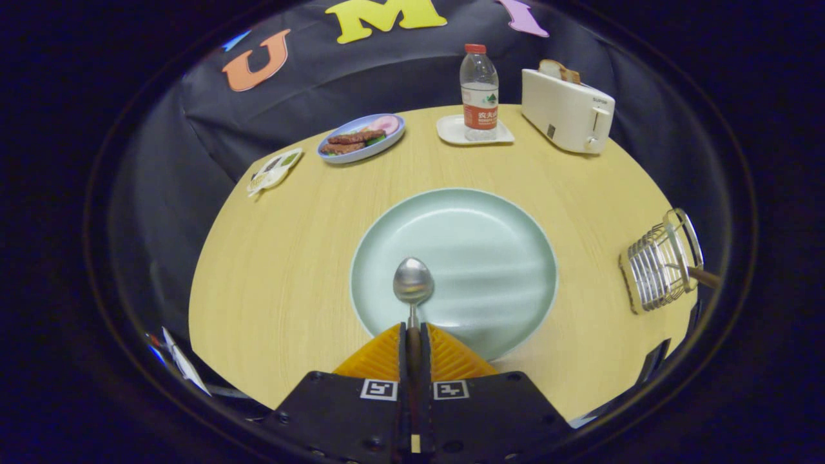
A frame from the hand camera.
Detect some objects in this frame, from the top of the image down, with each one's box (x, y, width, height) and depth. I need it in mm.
1. blue oval plate: [316, 113, 89, 51]; 454 mm
2. white square plate: [436, 115, 79, 30]; 388 mm
3. brown sausage: [327, 130, 58, 14]; 377 mm
4. light green plate: [350, 189, 208, 171]; 208 mm

